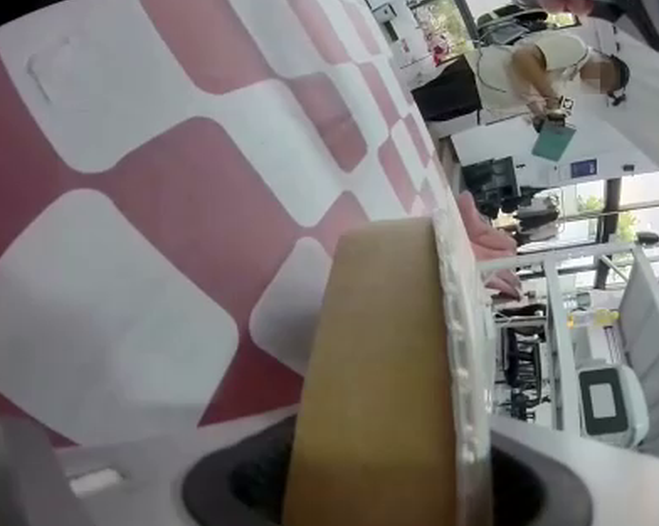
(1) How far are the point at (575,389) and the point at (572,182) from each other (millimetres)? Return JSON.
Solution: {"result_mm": 5337}
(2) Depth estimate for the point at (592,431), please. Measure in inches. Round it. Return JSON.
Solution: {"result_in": 17}
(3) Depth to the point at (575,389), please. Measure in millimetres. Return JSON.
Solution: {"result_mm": 546}
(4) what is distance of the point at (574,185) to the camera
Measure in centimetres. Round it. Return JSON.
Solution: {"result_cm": 357}
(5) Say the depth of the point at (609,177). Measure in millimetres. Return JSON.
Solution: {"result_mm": 2948}
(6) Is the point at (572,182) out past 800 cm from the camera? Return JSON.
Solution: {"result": false}
